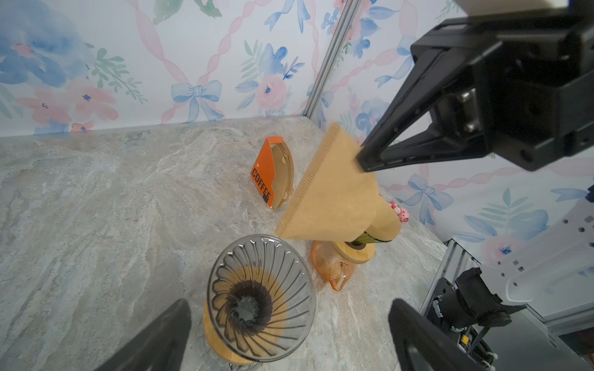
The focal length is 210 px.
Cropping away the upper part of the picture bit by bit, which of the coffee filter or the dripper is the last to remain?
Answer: The dripper
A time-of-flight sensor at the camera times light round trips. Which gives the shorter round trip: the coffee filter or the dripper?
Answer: The coffee filter
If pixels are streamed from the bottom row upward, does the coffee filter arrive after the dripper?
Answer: Yes
